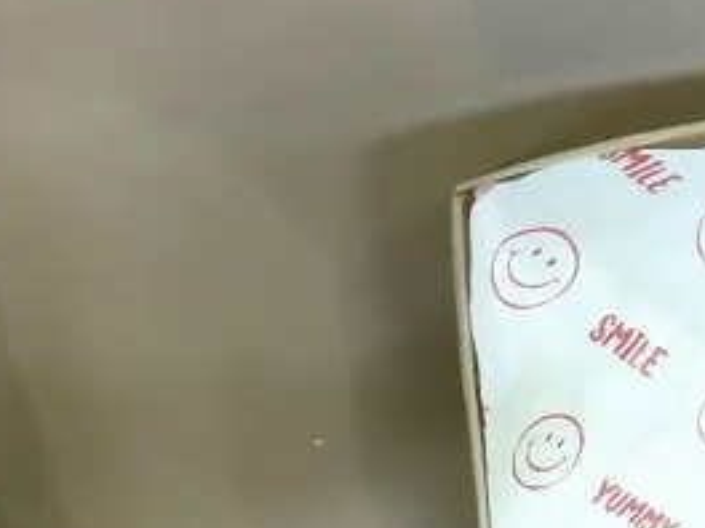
Q1. Is pixel <538, 329> in excess of 40 cm from the lens? True or false?
A1. False

Q2. Estimate how far from the lens pixel <671, 308> is. In cm, please. Digits only.
A2. 19.5

Q3. how far apart pixel <538, 329> and pixel <255, 97>
In cm, please. Digits only.
A3. 7.2

Q4. Quick one: depth of pixel <6, 494> (cm)? Digits only.
A4. 19.9

Q5. Need depth of pixel <636, 116> from the camera. In cm, please. Digits only.
A5. 18.1

